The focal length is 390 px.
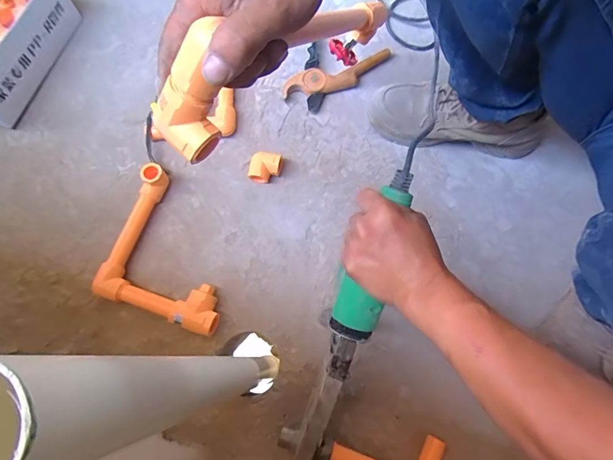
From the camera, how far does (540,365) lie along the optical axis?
11.76 inches

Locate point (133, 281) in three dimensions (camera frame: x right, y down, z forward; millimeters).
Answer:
(-268, 80, 600)

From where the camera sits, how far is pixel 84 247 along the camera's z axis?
626 millimetres

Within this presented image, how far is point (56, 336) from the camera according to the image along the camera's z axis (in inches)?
22.53

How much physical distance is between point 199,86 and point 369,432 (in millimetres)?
494

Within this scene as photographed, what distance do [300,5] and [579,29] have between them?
24.7cm

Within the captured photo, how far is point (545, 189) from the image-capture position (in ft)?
2.079

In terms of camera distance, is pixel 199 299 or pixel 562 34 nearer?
pixel 562 34

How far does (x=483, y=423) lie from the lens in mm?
531

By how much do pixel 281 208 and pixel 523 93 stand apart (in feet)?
1.234

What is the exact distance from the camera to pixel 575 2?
301mm

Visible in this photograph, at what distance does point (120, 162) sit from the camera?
0.673 m

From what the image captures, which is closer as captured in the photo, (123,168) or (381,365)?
(381,365)

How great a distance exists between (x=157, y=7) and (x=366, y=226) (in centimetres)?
70.1

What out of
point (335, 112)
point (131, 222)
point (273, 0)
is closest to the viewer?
point (273, 0)

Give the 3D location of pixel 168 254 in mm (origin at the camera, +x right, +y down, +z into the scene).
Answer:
(-222, 39, 625)

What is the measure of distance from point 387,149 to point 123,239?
45.7 cm

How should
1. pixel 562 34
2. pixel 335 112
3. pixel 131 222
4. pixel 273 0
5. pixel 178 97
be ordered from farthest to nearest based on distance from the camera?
pixel 335 112 → pixel 131 222 → pixel 562 34 → pixel 178 97 → pixel 273 0

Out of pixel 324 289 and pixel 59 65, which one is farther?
pixel 59 65

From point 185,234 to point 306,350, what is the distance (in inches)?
10.62

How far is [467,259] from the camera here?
0.605m

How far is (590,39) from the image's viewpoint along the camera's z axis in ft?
1.088

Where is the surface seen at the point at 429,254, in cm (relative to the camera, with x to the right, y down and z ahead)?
(11.7, 2.3, 36.9)
